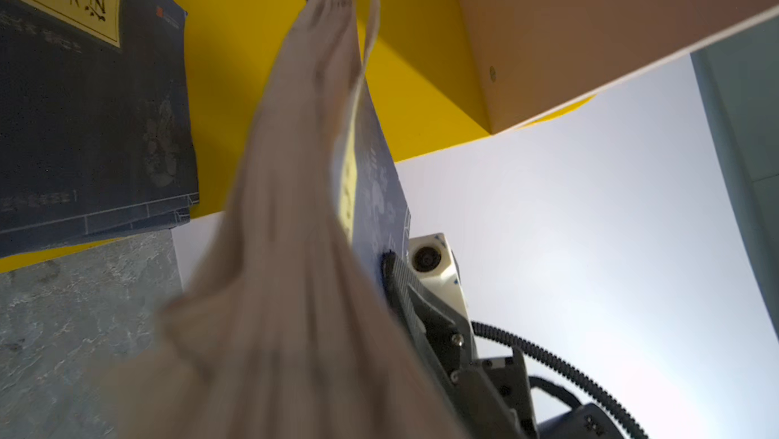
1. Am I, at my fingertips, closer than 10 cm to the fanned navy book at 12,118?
No.
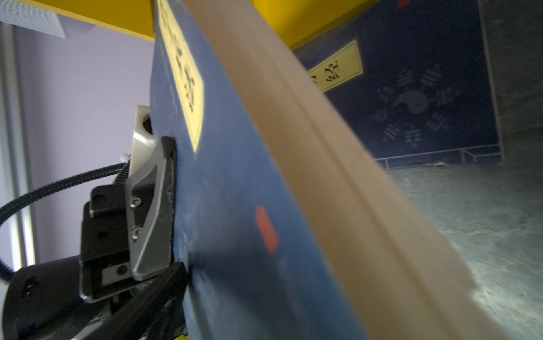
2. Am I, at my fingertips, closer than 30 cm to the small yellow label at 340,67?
Yes.
